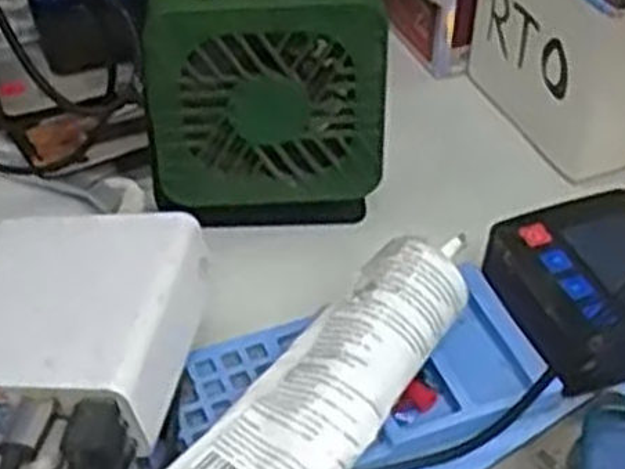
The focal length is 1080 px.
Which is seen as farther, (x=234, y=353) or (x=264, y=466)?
(x=234, y=353)

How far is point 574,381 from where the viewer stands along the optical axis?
403mm

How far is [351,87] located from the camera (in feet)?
1.435

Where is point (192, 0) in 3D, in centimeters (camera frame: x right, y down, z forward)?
(-4.6, -8.9, 41.1)

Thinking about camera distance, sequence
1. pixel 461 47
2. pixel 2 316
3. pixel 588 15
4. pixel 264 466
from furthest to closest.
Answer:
1. pixel 461 47
2. pixel 588 15
3. pixel 2 316
4. pixel 264 466

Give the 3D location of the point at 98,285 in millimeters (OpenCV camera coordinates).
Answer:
(-76, 18, 383)

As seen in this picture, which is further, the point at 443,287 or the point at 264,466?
the point at 443,287

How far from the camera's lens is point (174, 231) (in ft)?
1.311

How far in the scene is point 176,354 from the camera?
384 millimetres

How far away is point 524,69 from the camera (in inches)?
20.16

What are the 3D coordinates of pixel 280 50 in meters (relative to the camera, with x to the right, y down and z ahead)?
(-0.013, -0.072, 0.421)

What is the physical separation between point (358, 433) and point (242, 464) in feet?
0.129

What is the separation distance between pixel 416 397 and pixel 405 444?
0.065 feet

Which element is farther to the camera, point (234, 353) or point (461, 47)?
point (461, 47)

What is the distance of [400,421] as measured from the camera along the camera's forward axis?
0.394 meters

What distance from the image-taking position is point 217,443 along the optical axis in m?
0.353

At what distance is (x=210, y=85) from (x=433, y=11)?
164 millimetres

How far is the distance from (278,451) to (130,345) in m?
0.060

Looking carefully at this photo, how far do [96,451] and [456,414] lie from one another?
0.428 ft

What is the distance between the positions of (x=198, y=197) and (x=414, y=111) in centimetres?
15.7

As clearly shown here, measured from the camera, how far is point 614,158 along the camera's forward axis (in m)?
0.505

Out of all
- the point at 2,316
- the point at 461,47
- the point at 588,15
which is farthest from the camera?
the point at 461,47

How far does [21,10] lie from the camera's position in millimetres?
565
